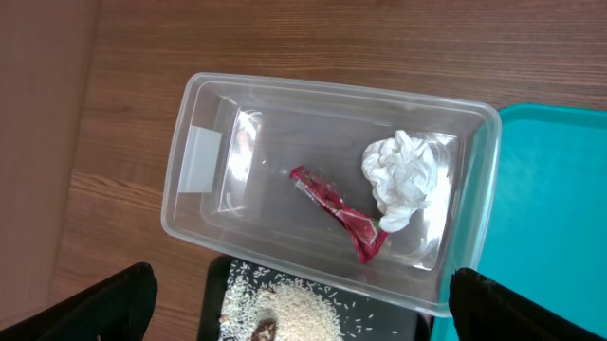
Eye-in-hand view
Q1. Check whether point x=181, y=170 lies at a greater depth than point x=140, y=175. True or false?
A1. false

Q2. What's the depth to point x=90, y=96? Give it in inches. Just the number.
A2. 21.1

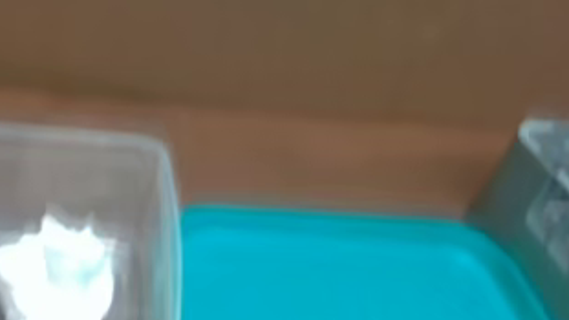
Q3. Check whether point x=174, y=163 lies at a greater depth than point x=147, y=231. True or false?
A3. true

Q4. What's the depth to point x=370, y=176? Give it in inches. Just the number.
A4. 23.6

